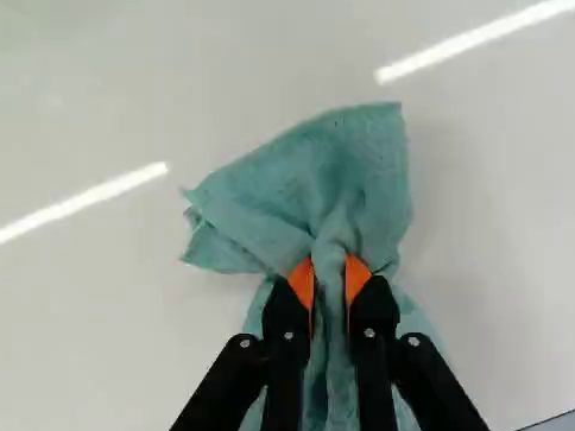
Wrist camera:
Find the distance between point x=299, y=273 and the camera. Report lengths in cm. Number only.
13.4
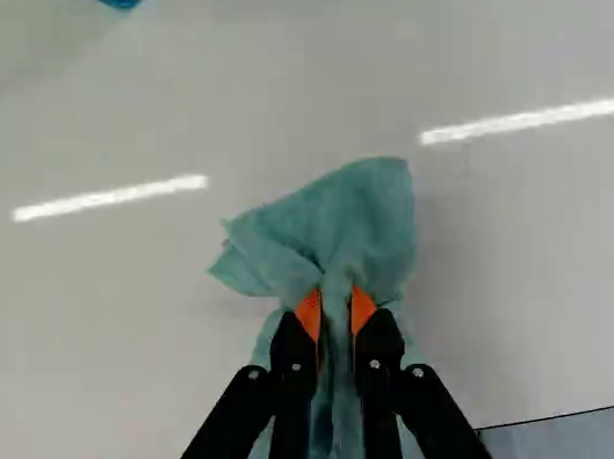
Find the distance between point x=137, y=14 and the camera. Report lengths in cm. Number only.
33.7
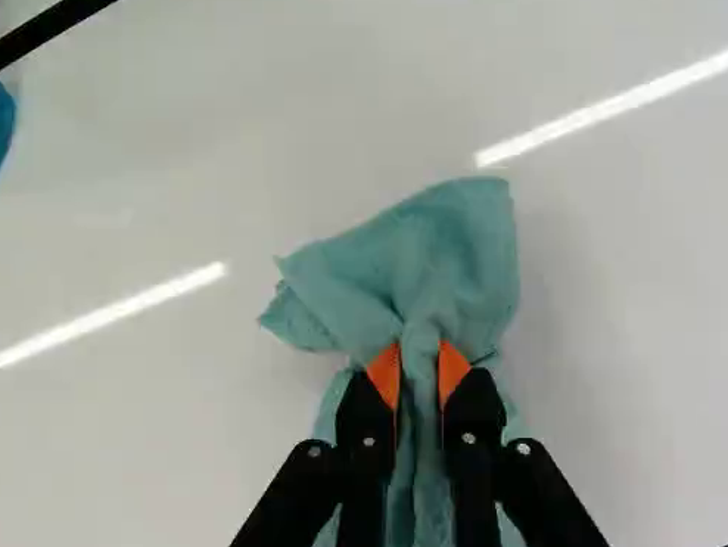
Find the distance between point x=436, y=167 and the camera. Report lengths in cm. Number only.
26.9
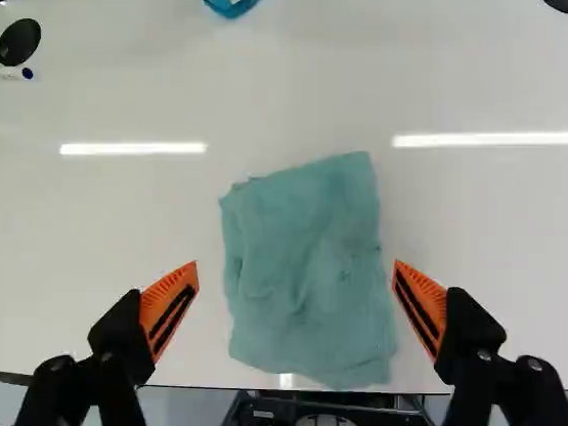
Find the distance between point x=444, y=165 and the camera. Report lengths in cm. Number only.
28.4
